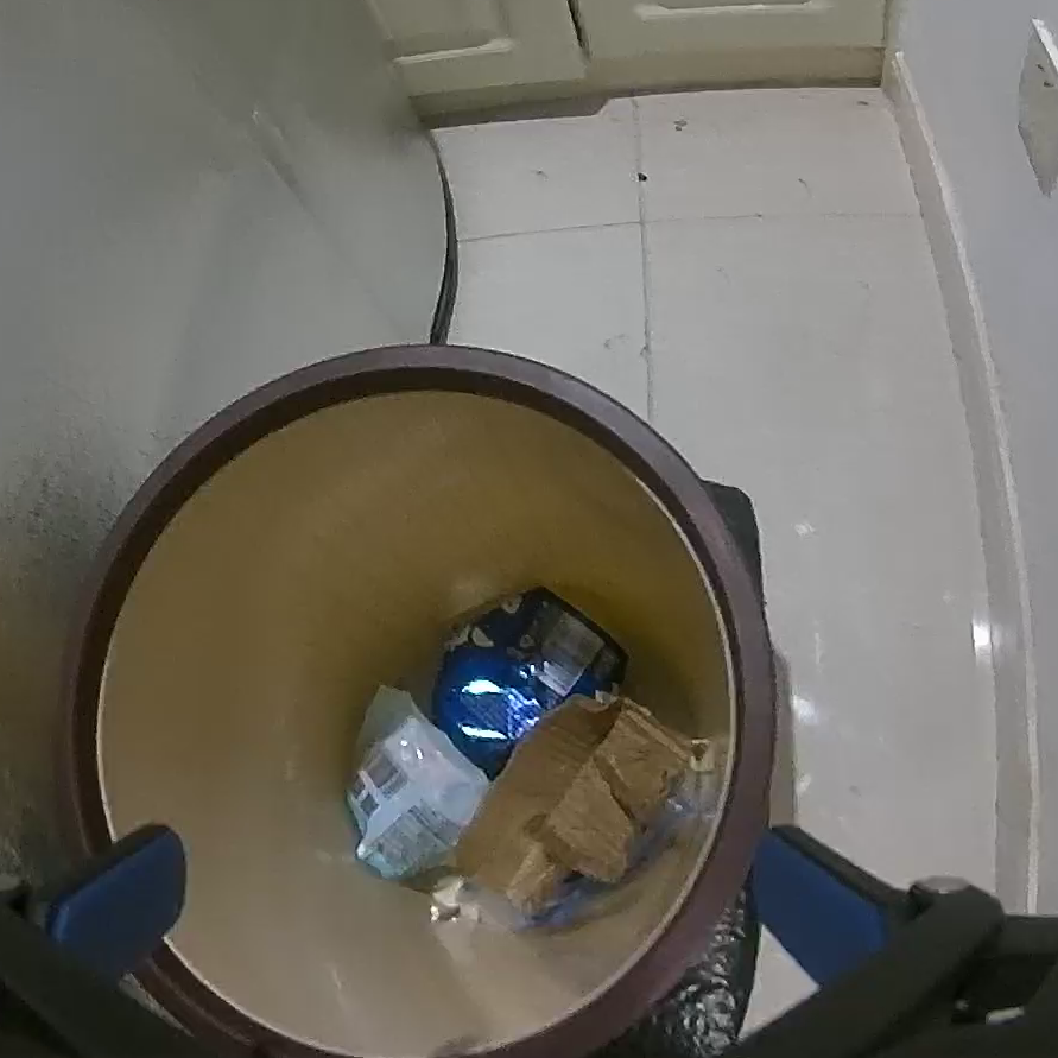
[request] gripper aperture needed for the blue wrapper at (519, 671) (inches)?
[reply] Somewhere near 2.7 inches.
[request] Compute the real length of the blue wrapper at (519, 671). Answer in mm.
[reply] About 98 millimetres, I think.
